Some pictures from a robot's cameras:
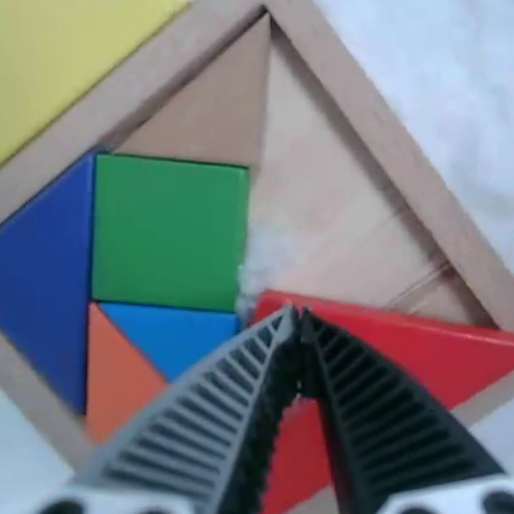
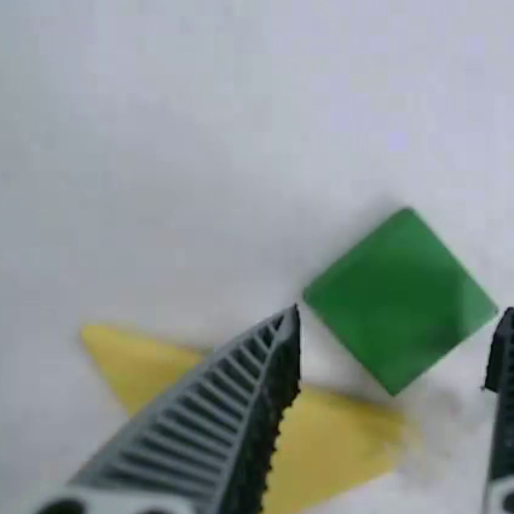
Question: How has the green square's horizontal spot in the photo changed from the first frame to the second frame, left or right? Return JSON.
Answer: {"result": "right"}

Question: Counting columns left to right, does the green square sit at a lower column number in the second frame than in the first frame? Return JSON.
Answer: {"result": "no"}

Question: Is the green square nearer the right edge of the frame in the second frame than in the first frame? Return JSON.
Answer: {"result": "yes"}

